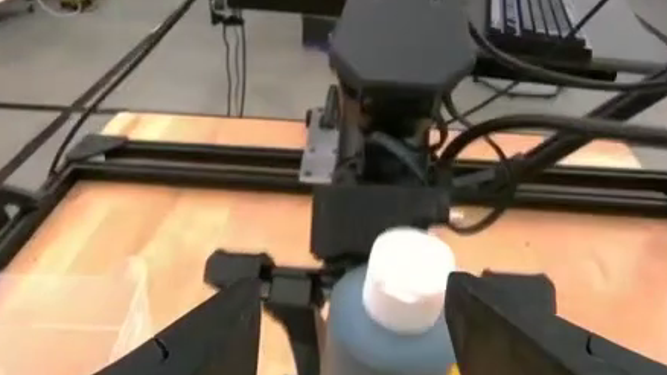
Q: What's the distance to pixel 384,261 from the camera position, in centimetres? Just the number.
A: 16
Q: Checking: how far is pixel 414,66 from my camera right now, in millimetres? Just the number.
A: 219
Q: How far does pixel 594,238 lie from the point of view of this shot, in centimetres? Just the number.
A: 54
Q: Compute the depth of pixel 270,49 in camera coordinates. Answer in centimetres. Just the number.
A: 334
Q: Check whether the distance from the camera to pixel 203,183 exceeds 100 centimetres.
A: No.
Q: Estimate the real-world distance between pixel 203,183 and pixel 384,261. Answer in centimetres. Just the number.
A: 47
